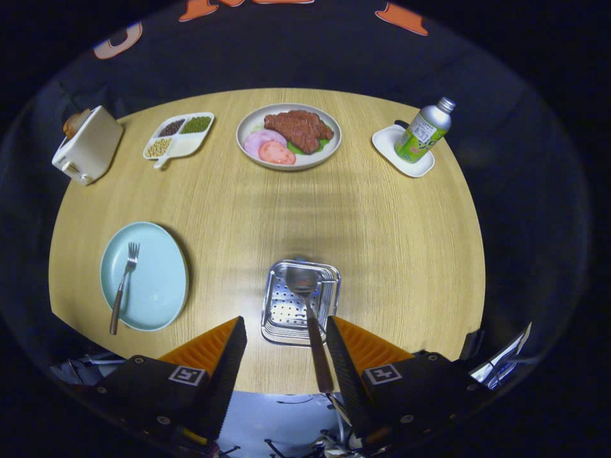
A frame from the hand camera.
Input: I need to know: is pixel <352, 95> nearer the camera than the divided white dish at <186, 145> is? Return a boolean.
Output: False
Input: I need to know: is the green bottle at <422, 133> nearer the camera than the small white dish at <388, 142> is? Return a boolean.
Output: True
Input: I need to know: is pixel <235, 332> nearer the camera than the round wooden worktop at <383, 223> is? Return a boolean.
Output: True
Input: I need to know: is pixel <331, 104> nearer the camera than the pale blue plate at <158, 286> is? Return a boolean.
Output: False
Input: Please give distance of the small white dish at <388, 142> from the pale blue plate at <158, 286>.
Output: 54.1 cm.
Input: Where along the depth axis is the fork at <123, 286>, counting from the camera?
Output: 24.5 cm.
